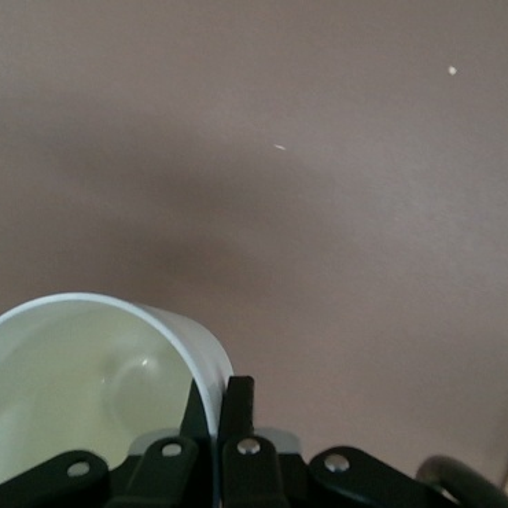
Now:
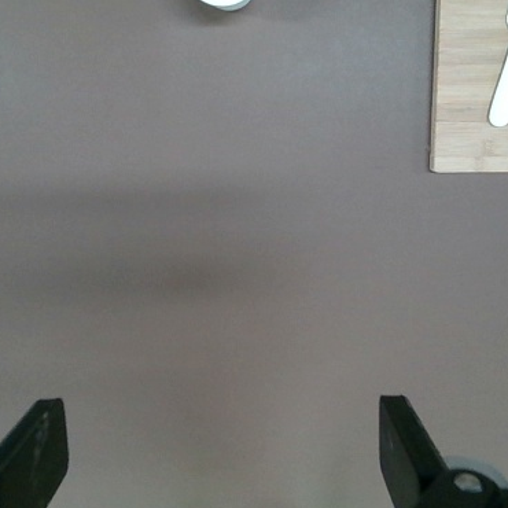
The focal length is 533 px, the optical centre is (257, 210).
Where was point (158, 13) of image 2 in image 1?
[147, 244]
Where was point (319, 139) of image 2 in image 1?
hidden
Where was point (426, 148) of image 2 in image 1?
out of view
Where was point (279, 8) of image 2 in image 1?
[319, 305]
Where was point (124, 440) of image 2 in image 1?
out of view
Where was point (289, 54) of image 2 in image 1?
[310, 372]
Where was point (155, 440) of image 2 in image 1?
out of view
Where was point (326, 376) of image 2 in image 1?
out of view
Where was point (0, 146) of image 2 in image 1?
out of view
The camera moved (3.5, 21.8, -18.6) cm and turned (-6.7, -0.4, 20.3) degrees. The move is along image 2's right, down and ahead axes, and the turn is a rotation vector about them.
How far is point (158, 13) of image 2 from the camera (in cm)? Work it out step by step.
Match in image 1: (147, 244)
Lens distortion: small
Corrected for the turn = (147, 244) rotated by (6.7, 0.4, -20.3) degrees = (159, 218)
Shift in y = 218 - 13 = 205 px
Pixels from centre = 218 - 210 = 8 px
Depth = (focal length * move down - pixels from centre * move ahead) / shift = (533 * 21.8 - 8 * (-18.6)) / 205 = (11619.4 - (-148.8)) / 205 = 11768.2 / 205 = 57.4 cm
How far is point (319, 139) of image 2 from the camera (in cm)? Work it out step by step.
Match in image 1: hidden, so can't triangulate
Depth ≈ 58.3 cm
